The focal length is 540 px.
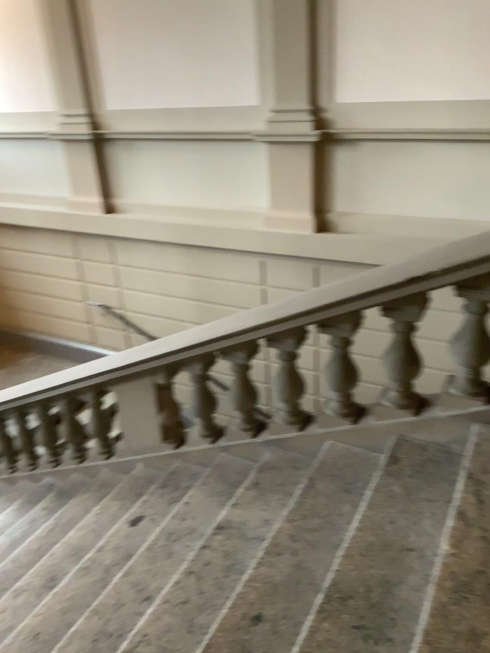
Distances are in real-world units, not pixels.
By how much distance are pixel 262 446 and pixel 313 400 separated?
47 cm

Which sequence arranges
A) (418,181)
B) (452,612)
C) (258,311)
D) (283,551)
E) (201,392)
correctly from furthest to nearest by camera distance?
(418,181), (201,392), (258,311), (283,551), (452,612)

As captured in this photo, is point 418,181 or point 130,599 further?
point 418,181

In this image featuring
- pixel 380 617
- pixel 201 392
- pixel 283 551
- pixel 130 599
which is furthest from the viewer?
pixel 201 392

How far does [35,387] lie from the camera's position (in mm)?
3869

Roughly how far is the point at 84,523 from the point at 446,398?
223cm

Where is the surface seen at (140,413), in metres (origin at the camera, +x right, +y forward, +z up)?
(-0.68, 3.58, -0.62)

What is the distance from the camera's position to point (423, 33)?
424 cm

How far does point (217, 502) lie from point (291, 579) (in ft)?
2.91

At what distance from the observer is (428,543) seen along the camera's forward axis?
1972 millimetres

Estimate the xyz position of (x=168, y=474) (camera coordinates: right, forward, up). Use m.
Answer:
(-0.47, 3.40, -0.97)

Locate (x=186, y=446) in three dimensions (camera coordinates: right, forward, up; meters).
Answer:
(-0.37, 3.47, -0.81)

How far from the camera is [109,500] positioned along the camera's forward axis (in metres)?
3.45

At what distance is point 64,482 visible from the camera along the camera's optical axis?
160 inches

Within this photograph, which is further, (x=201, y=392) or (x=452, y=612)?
(x=201, y=392)

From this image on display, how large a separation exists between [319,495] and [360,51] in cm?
374

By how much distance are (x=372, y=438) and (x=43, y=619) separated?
1759mm

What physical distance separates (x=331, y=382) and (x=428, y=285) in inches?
28.5

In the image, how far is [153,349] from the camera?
3.27 meters

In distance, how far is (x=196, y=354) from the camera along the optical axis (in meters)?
3.02

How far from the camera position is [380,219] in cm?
494

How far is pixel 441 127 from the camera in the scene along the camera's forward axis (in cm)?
439

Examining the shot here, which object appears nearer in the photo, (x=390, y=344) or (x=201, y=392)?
(x=390, y=344)
